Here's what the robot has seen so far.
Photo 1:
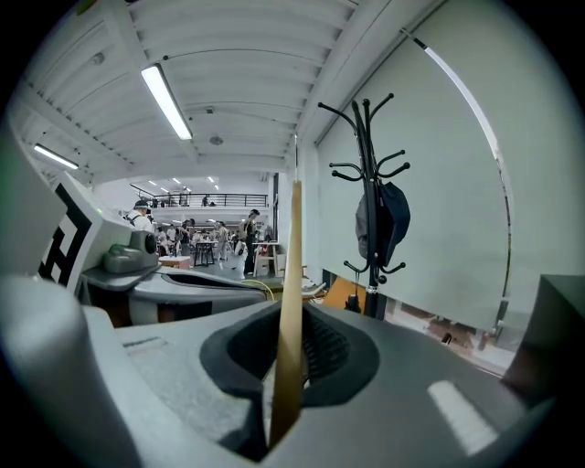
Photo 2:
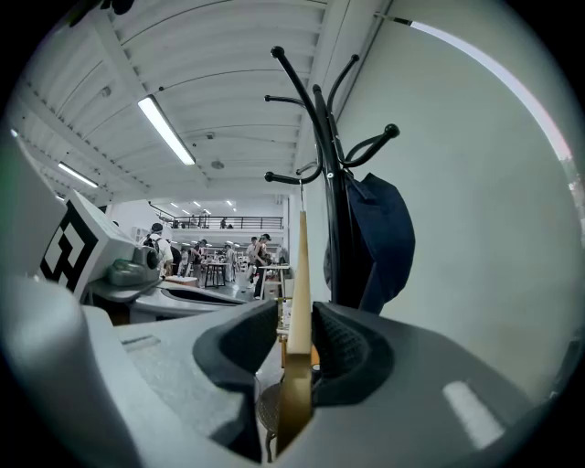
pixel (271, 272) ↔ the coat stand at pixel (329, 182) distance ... 312 centimetres
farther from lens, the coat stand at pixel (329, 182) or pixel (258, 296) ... pixel (258, 296)
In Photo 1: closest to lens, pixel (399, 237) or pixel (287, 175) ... pixel (399, 237)
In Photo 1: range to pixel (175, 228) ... 321 centimetres
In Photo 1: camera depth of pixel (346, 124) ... 119 centimetres
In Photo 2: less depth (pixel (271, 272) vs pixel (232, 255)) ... pixel (271, 272)
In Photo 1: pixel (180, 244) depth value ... 328 centimetres
